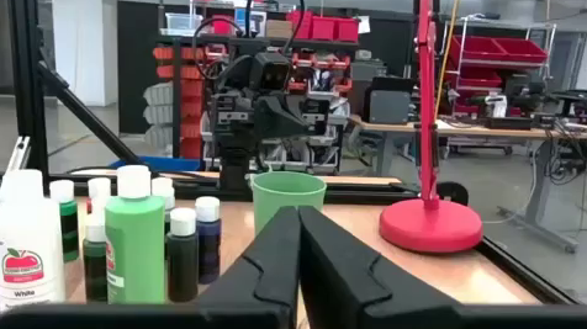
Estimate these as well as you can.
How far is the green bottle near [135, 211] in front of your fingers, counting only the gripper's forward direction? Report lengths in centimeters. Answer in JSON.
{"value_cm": 19.0}
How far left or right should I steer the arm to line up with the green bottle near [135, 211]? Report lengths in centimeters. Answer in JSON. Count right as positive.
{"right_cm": -10.8}
